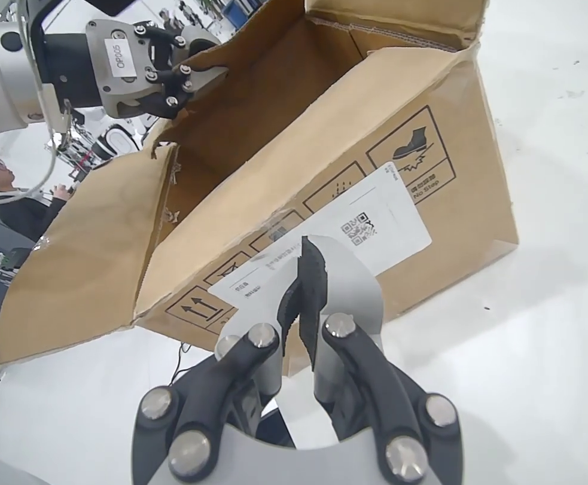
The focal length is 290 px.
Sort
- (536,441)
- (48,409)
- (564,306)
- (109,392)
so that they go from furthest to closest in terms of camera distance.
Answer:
(48,409)
(109,392)
(564,306)
(536,441)

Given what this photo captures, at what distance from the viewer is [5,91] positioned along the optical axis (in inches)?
7.88

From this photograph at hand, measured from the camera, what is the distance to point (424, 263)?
19.1 cm

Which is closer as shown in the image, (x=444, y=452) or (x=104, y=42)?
(x=444, y=452)

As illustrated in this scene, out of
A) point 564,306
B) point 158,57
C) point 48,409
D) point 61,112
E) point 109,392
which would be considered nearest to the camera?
point 564,306

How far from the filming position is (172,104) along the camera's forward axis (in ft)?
0.844

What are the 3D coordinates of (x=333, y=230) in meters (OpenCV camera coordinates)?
(0.019, -0.006, 0.155)

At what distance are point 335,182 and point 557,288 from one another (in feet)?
0.553

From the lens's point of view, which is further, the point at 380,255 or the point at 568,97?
the point at 568,97

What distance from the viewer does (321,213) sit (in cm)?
14.7

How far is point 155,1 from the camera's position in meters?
4.852

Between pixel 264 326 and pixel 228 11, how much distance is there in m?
6.516

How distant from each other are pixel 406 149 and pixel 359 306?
86 mm

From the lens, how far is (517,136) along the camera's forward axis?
25.1 centimetres

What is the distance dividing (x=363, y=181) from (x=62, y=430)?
2624 mm

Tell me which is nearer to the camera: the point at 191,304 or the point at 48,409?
the point at 191,304

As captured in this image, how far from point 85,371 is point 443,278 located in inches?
103.92

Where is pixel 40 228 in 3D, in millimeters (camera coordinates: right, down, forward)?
(-1517, -83, 1689)

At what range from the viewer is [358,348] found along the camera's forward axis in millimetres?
76

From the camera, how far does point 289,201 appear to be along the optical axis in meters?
0.138

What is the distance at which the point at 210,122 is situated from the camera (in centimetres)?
31.1

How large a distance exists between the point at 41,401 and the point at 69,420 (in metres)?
0.779

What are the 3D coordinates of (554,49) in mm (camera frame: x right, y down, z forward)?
(264, -198, 270)
